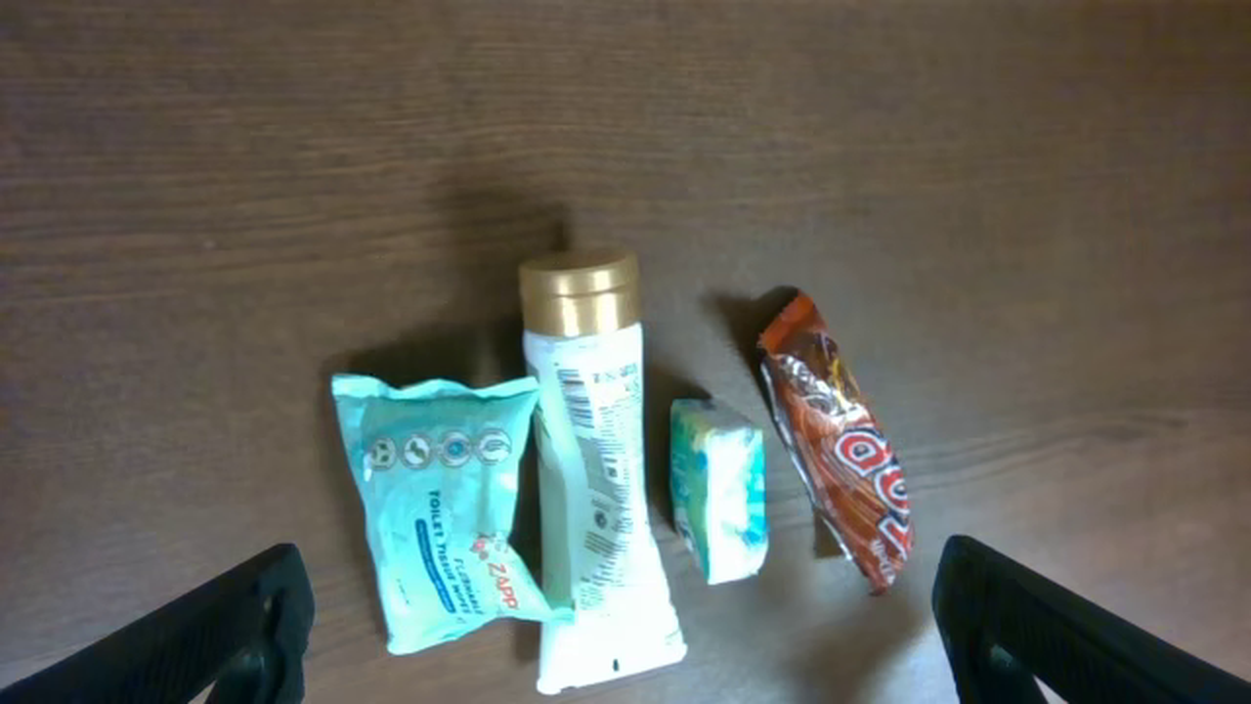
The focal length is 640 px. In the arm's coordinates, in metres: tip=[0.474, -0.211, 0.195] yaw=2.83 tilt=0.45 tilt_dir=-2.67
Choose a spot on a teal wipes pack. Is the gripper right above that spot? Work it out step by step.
Teal wipes pack: at (436, 433)
Where the gripper would land: (480, 364)
Error right in the picture ≈ -0.021 m
Error up in the picture ≈ -0.023 m
Picture right, in the arm's axes = (cos(yaw), sin(yaw)) = (cos(2.83), sin(2.83)) = (-0.952, 0.307)
Picture up, in the arm's axes = (-sin(yaw), cos(yaw)) = (-0.307, -0.952)
Move = error right × picture right + error up × picture up = -0.021 × (-0.952, 0.307) + (-0.023) × (-0.307, -0.952) = (0.027, 0.015) m
Goal = tip + move = (0.474, -0.211) + (0.027, 0.015) = (0.501, -0.196) m
Distance to move = √(0.027² + 0.015²) = 0.031 m
Lined up (within 0.02 m)? 0.031 ≥ 0.02, so no
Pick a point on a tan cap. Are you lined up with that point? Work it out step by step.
Tan cap: at (579, 284)
Where the gripper would land: (480, 364)
Error right in the picture ≈ 0.033 m
Error up in the picture ≈ 0.037 m
Picture right, in the arm's axes = (cos(yaw), sin(yaw)) = (cos(2.83), sin(2.83)) = (-0.952, 0.307)
Picture up, in the arm's axes = (-sin(yaw), cos(yaw)) = (-0.307, -0.952)
Move = error right × picture right + error up × picture up = 0.033 × (-0.952, 0.307) + 0.037 × (-0.307, -0.952) = (-0.043, -0.025) m
Goal = tip + move = (0.474, -0.211) + (-0.043, -0.025) = (0.431, -0.236) m
Distance to move = √((-0.043)² + (-0.025)²) = 0.050 m
Lined up (within 0.02 m)? 0.050 ≥ 0.02, so no
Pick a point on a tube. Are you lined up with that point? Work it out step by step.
Tube: at (618, 642)
Where the gripper would land: (480, 364)
Error right in the picture ≈ 0.058 m
Error up in the picture ≈ -0.136 m
Picture right, in the arm's axes = (cos(yaw), sin(yaw)) = (cos(2.83), sin(2.83)) = (-0.952, 0.307)
Picture up, in the arm's axes = (-sin(yaw), cos(yaw)) = (-0.307, -0.952)
Move = error right × picture right + error up × picture up = 0.058 × (-0.952, 0.307) + (-0.136) × (-0.307, -0.952) = (-0.013, 0.147) m
Goal = tip + move = (0.474, -0.211) + (-0.013, 0.147) = (0.461, -0.064) m
Distance to move = √((-0.013)² + 0.147²) = 0.148 m
Lined up (within 0.02 m)? 0.148 ≥ 0.02, so no
